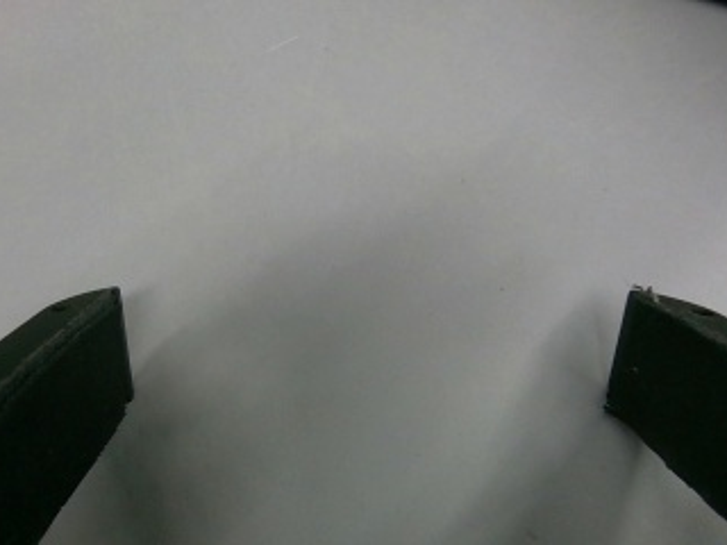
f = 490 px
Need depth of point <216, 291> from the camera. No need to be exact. 4 inches.
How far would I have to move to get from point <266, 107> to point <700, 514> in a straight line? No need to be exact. 5 inches.
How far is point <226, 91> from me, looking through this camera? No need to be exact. 5 inches.
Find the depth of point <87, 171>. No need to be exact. 5 inches.
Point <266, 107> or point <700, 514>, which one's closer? Point <700, 514>.
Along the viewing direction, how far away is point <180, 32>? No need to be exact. 6 inches.
